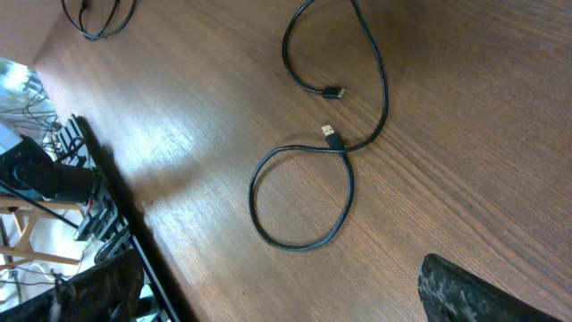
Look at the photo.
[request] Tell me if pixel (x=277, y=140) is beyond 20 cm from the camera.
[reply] Yes.
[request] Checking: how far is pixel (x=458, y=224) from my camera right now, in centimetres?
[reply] About 27.0 cm.
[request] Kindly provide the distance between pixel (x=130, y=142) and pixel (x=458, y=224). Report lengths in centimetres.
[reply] About 51.7 cm.
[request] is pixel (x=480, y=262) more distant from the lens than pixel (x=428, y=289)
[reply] Yes.
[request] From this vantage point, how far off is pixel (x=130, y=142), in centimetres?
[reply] About 52.4 cm.
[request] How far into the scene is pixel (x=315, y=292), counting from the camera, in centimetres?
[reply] About 31.9 cm.
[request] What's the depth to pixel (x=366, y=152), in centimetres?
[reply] About 32.3 cm.
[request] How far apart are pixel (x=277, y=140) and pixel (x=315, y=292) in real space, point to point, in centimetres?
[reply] About 18.6 cm.
